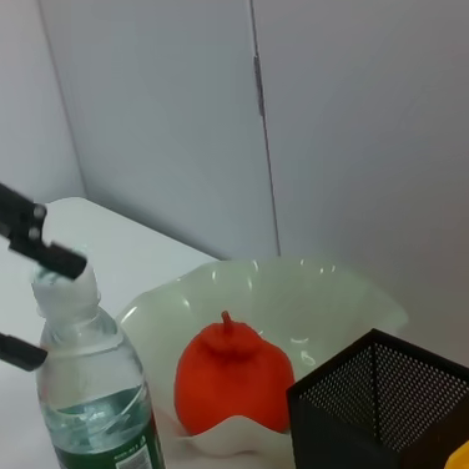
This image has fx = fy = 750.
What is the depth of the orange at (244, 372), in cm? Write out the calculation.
Physical span ≈ 8.1 cm
Endpoints: (176, 372), (293, 372)
Span in the image = 293 − 176 = 117 px
Distance from the camera = focal length × physical span / span in the image = 750 × 8.1 / 117 = 51.9 cm
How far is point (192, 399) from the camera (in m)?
0.51
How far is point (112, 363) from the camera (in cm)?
40.6
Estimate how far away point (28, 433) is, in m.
0.56
